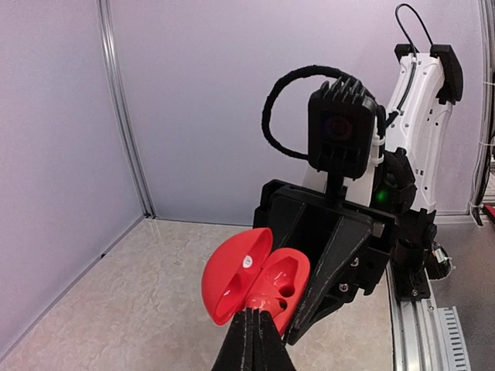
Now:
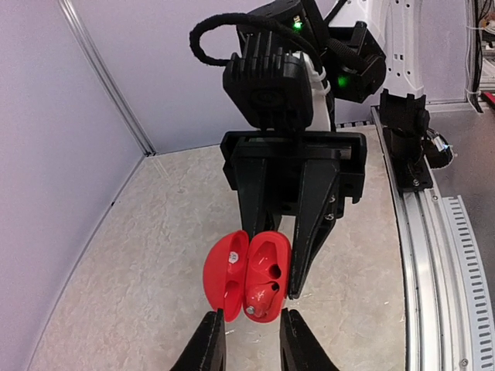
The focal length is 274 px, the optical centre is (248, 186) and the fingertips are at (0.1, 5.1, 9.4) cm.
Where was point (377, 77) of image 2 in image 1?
[408, 200]
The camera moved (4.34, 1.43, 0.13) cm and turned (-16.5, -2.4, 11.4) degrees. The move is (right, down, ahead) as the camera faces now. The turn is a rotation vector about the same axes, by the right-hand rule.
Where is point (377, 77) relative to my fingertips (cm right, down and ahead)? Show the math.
In image 1: (408, 200)
Lens distortion: too large to triangulate
Depth ≈ 23.5 cm
Right of the camera ≈ 12.7 cm
Down from the camera ≈ -10.7 cm
From the fingertips = (right, down, depth) - fingertips = (12.7, -10.7, 23.5) - (0.1, 5.1, 9.4) = (12.6, -15.8, 14.1) cm
Between the fingers? no
